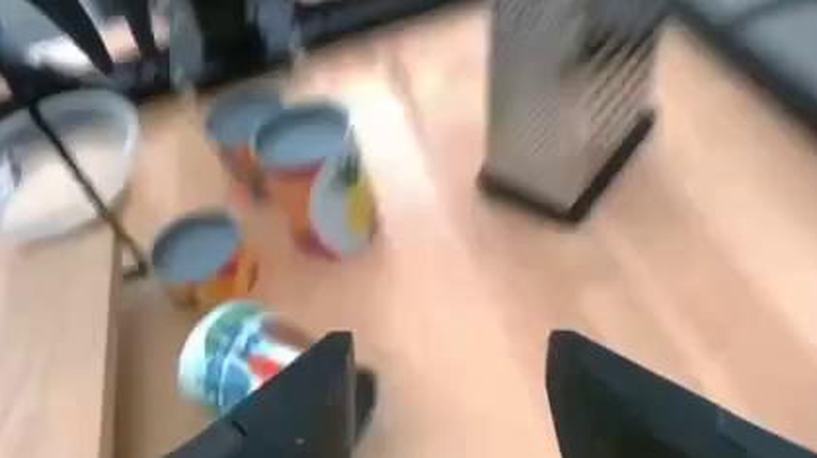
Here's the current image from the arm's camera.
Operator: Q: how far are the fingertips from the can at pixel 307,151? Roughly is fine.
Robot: about 30 cm
